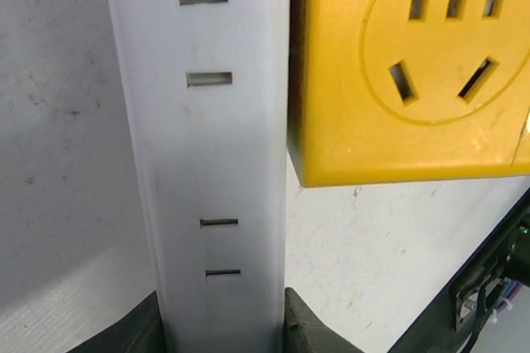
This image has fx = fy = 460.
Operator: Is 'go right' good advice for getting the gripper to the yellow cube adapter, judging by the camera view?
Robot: yes
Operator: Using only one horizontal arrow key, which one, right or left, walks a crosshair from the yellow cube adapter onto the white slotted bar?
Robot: left
